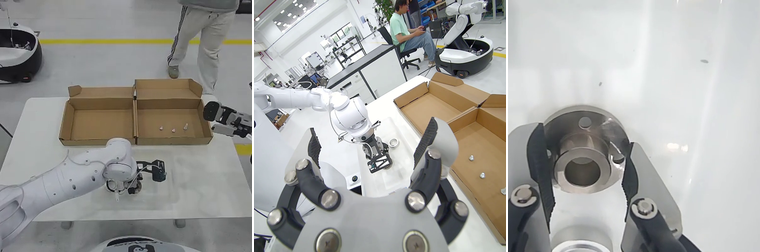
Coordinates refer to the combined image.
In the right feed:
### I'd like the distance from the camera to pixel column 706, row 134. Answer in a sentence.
The depth is 15.2 cm.

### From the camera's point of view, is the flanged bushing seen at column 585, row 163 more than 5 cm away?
yep

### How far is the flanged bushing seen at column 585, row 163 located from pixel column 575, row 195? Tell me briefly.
Just about 4.1 cm.

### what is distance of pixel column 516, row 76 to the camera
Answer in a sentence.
It's roughly 11.7 cm from the lens.

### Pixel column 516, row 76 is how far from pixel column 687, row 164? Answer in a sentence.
It comes to 11.5 cm.

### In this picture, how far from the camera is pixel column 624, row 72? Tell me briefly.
Approximately 12.8 cm.

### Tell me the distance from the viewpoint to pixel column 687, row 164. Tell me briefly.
About 16.0 cm from the camera.

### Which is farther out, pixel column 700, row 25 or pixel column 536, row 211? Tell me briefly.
Farther: pixel column 700, row 25

